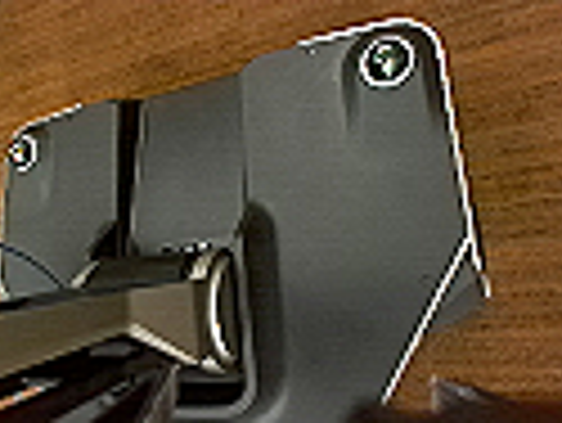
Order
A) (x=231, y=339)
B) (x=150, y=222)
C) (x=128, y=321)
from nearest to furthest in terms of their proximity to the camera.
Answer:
(x=128, y=321), (x=231, y=339), (x=150, y=222)

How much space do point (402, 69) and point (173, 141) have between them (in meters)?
0.319

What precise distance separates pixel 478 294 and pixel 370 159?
0.171 metres

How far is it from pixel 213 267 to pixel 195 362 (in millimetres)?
89

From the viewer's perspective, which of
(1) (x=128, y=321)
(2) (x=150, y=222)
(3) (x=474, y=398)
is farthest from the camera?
(2) (x=150, y=222)

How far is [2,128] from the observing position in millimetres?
840

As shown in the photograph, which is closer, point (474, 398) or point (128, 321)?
point (474, 398)

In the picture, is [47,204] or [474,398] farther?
[47,204]

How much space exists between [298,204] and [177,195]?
189 mm

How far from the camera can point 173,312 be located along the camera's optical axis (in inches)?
13.57

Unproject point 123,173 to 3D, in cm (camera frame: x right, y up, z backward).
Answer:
(-22.4, 5.4, -56.4)

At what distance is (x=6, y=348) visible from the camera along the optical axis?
21.2 centimetres

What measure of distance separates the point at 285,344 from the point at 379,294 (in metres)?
0.114

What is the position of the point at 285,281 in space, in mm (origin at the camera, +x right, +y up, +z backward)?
(5, -76, -445)

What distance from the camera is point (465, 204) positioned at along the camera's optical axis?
16.15 inches

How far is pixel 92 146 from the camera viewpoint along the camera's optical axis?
22.73 inches

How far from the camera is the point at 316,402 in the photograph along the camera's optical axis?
1.402 feet

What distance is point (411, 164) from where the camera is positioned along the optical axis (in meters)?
0.430

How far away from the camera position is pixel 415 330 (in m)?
0.405

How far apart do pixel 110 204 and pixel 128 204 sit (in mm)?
24

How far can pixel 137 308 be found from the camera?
30.9 centimetres

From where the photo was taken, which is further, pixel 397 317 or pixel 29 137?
pixel 29 137

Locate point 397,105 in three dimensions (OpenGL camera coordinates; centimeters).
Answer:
(12.4, 11.3, -44.1)
